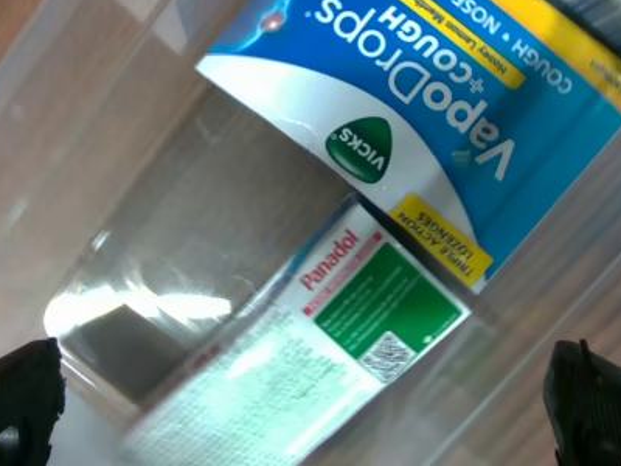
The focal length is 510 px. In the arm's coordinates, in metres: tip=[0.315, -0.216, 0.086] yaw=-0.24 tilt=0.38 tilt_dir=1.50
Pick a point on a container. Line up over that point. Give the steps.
Container: pixel (114, 188)
Where the gripper would land: (316, 281)
Offset right in the image ≈ -0.080 m
Offset up in the image ≈ 0.024 m
Image right, in the arm's axes = (cos(yaw), sin(yaw)) = (cos(-0.24), sin(-0.24)) = (0.971, -0.238)
Image up, in the arm's axes = (-sin(yaw), cos(yaw)) = (0.238, 0.971)
Move = offset right · image right + offset up · image up = -0.080 · (0.971, -0.238) + 0.024 · (0.238, 0.971) = (-0.072, 0.042) m
Target = tip + move = (0.315, -0.216) + (-0.072, 0.042) = (0.243, -0.174) m
Distance to move = √((-0.072)² + 0.042²) = 0.083 m
Lined up to begin with (within 0.02 m)? 0.083 ≥ 0.02, so no
